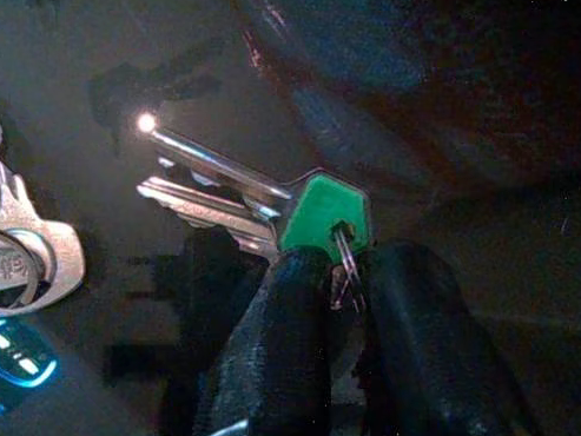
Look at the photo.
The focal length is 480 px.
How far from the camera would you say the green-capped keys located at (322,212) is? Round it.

The camera is 11 cm from the green-capped keys located at (322,212).

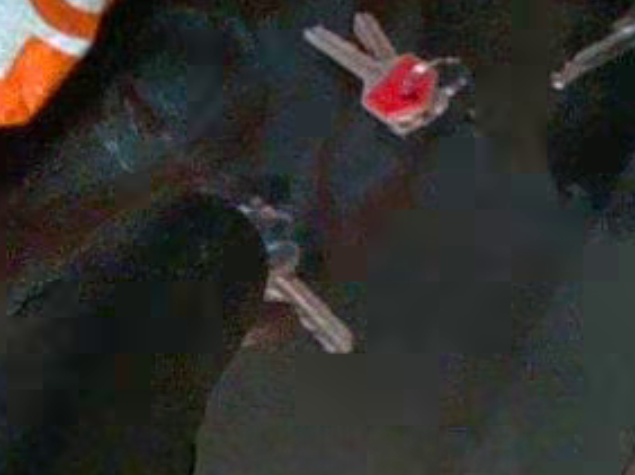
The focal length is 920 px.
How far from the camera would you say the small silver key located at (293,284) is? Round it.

The camera is 26 cm from the small silver key located at (293,284).

